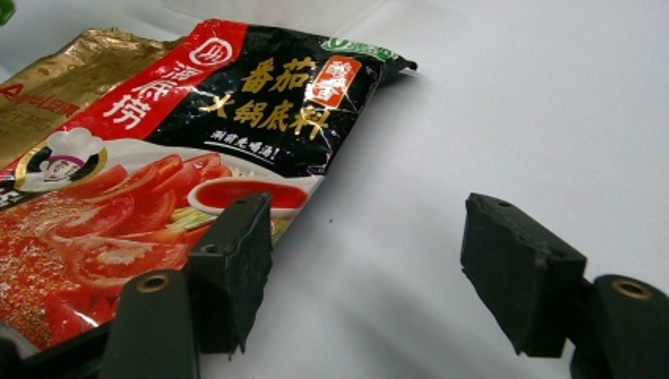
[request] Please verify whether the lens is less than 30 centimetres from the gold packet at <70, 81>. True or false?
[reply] True.
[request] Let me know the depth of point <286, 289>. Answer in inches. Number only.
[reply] 5.5
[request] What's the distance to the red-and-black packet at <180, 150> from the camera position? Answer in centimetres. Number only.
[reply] 16.7
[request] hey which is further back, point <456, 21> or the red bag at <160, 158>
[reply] point <456, 21>
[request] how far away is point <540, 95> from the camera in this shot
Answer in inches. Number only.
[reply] 7.6
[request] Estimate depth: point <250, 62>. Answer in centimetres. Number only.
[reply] 20.4
